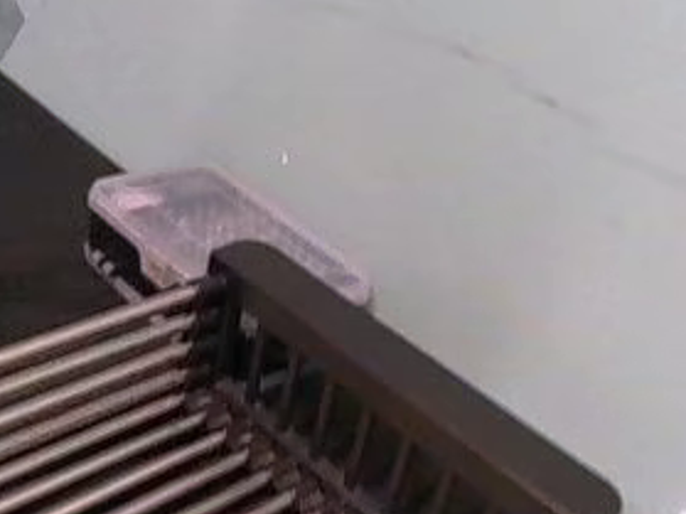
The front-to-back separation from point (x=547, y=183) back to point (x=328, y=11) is 8.4 centimetres.
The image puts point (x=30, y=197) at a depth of 64.8 centimetres.
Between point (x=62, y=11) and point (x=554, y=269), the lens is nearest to point (x=554, y=269).
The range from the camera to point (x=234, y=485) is 43.3 centimetres.
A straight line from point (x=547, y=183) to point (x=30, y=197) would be 36.1 centimetres long.
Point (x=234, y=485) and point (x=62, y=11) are 44.2 centimetres apart.
